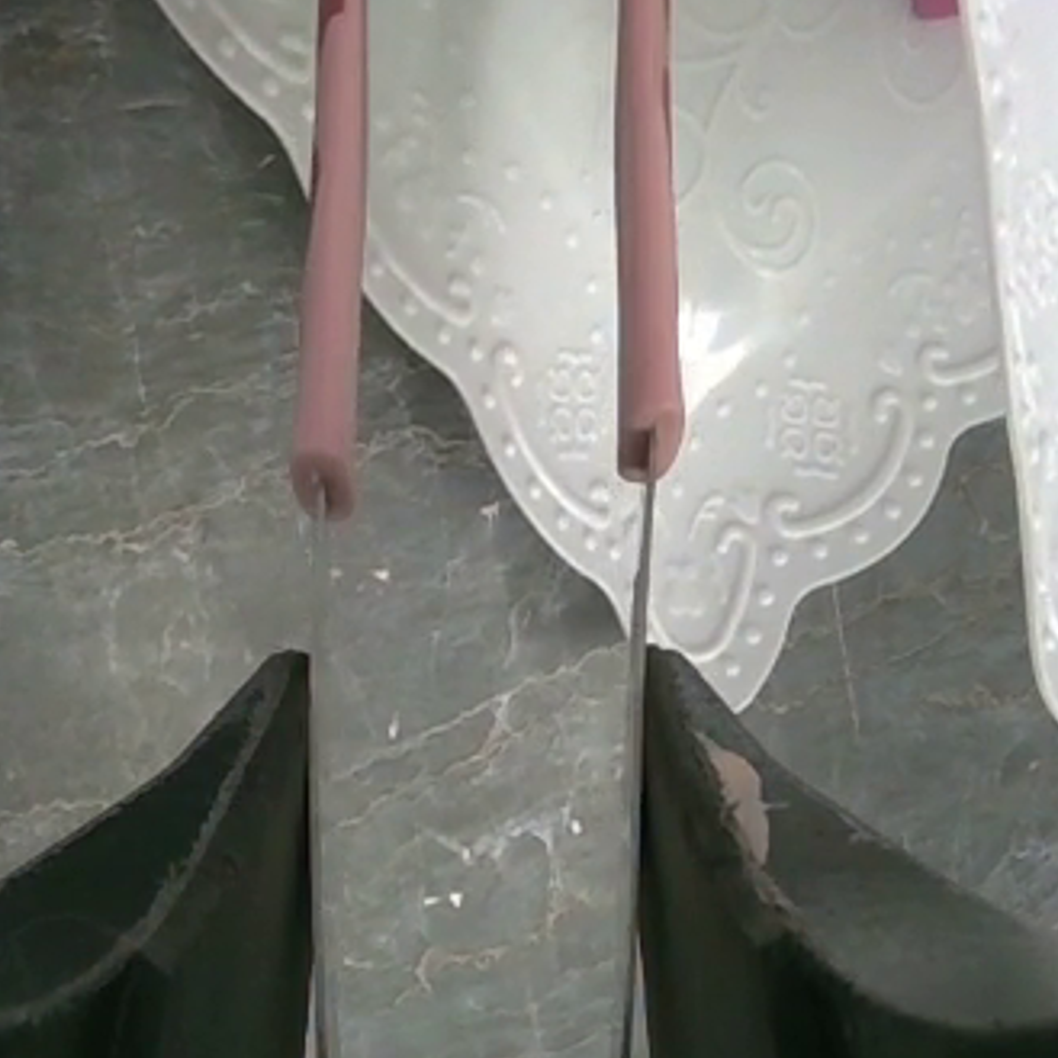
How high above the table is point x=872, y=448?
1.7 cm
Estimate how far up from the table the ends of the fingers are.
11.8 cm
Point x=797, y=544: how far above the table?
1.9 cm
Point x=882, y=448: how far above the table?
1.8 cm
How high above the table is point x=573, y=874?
0.0 cm
